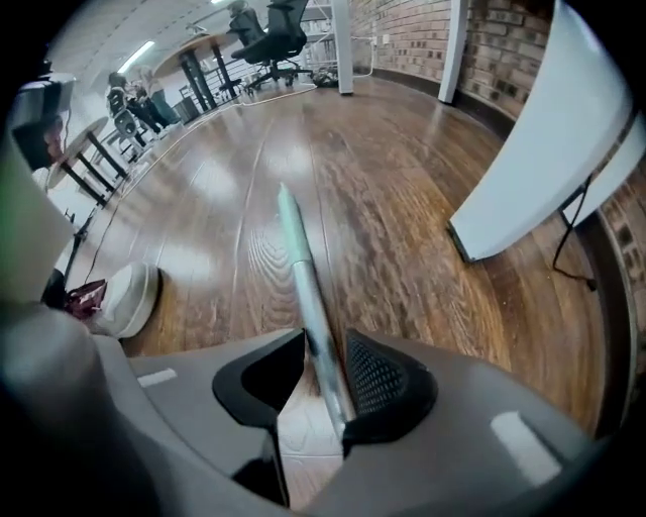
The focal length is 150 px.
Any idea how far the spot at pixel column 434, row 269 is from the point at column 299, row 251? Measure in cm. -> Approximately 13.0cm
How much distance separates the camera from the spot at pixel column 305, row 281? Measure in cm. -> Approximately 13.1cm
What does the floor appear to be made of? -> Brown wood or wood-look planks
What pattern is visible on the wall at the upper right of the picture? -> The wall shows a pattern of rectangular bricks laid in rows.
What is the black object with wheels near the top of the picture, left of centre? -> An office chair
